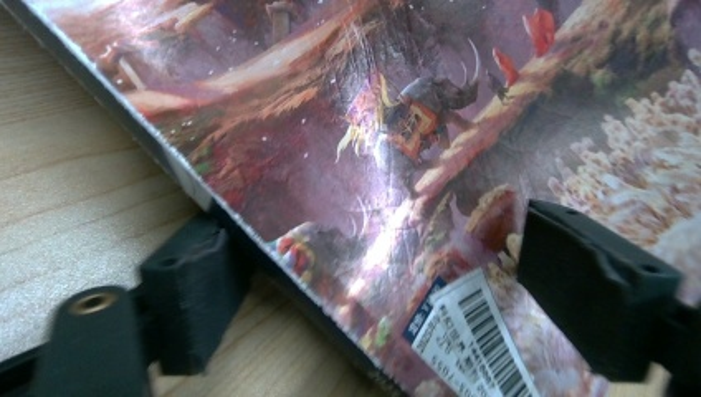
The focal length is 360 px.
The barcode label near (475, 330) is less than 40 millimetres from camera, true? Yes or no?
No
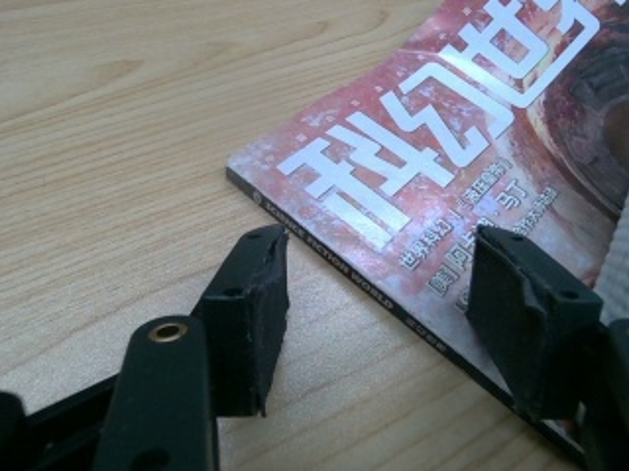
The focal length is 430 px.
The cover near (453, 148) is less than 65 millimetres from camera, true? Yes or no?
No
